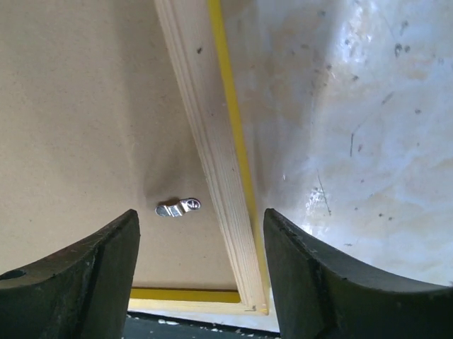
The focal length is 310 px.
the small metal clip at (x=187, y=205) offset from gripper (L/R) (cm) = 0.8 left
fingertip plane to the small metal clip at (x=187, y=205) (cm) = 1.1
